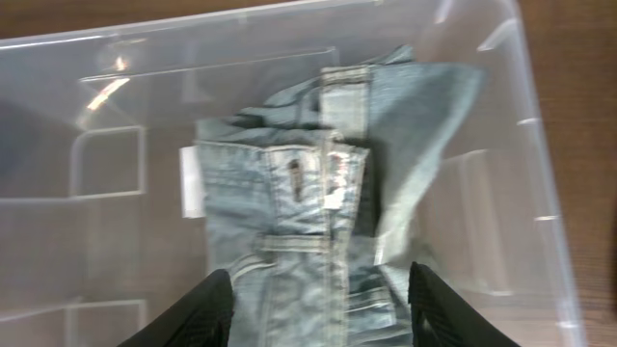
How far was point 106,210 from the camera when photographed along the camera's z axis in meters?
0.31

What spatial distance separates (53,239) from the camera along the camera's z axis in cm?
31.3

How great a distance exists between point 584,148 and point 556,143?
25 millimetres

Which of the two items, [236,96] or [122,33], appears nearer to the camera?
[122,33]

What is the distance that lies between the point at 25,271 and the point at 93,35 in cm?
26.4

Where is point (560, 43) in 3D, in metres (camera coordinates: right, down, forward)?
(0.254, -0.128, 0.308)

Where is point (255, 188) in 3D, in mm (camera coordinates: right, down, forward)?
(-38, 12, 239)

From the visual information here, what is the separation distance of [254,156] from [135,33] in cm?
10.9

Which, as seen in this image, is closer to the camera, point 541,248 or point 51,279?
point 541,248

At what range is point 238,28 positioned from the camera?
0.625 feet

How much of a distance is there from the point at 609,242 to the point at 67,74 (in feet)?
1.52

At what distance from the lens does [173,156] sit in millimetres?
316

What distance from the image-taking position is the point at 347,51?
0.714 feet

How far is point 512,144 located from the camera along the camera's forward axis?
295 millimetres

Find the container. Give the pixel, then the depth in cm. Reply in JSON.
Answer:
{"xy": [540, 212], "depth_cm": 28.3}

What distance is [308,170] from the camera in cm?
21.8

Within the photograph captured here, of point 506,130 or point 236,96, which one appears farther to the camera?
point 506,130

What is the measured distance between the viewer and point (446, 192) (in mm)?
293
